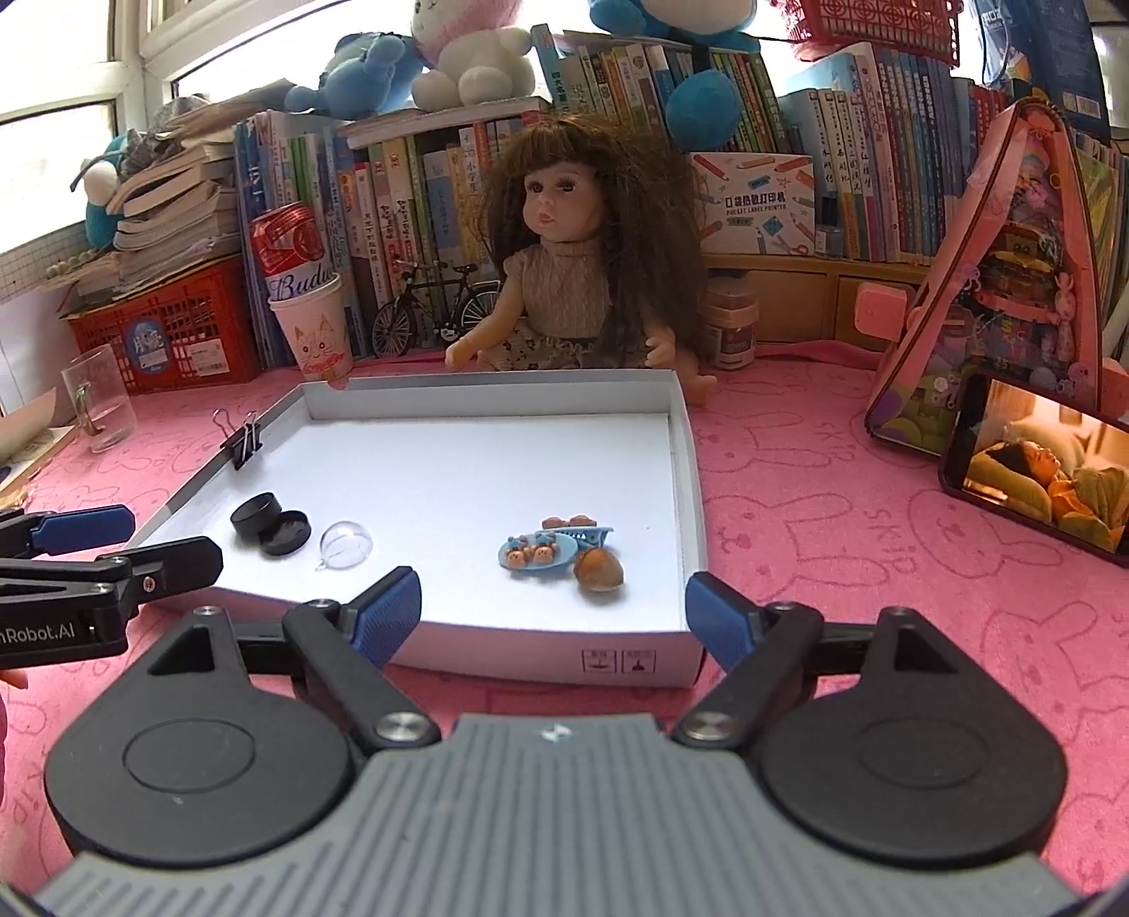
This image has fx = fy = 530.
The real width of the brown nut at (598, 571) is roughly 0.02 m.
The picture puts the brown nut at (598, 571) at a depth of 0.23 m.
